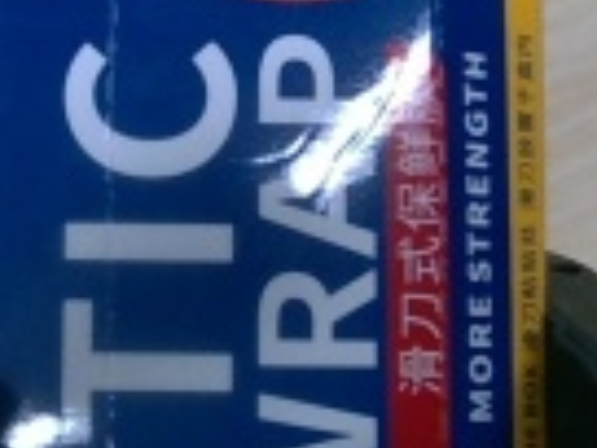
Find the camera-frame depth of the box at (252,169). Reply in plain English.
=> Around 0.086 metres.
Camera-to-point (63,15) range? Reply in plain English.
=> Approximately 0.085 metres.
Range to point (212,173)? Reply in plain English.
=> It's 0.085 metres away.
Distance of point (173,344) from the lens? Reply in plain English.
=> Close to 0.082 metres.
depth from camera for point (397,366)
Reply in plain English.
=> Depth: 0.086 metres.
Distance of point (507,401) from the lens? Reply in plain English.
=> Close to 0.089 metres.
